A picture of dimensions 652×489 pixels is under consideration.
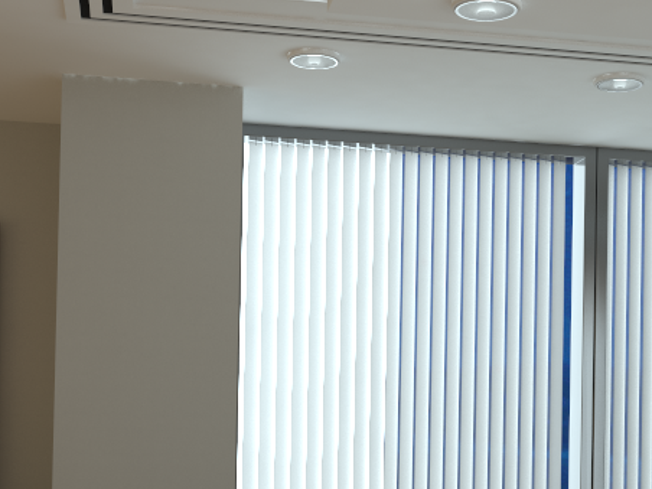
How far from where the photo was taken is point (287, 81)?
19.0ft

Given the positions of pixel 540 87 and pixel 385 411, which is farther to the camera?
pixel 385 411

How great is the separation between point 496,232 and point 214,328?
1.81 metres

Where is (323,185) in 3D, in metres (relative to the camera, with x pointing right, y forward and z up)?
(-0.01, 6.69, 0.30)

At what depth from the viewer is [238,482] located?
6426mm

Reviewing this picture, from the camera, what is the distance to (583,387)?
662 cm

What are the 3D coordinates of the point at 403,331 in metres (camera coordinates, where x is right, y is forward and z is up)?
(0.40, 6.62, -0.45)

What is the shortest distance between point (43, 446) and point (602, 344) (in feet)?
9.65

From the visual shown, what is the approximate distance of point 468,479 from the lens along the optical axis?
6567 mm

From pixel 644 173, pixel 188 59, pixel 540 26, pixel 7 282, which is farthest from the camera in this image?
pixel 644 173

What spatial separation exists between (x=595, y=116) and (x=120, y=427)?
2695 mm

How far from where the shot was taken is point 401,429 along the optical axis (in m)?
6.54

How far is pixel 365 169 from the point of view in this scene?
6.72 m

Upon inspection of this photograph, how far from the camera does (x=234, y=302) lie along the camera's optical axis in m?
5.75

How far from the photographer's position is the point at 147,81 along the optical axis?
19.2 feet

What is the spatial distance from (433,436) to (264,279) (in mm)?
1195

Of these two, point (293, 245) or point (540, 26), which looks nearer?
point (540, 26)

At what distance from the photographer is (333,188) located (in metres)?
6.68

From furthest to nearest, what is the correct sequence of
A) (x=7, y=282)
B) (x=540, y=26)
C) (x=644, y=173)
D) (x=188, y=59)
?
(x=644, y=173) → (x=7, y=282) → (x=188, y=59) → (x=540, y=26)

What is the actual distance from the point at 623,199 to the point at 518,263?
2.28ft

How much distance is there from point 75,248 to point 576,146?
2724 millimetres

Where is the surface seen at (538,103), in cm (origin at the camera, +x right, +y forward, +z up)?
(99, 602, 65)

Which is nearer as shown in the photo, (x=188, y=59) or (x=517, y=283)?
(x=188, y=59)
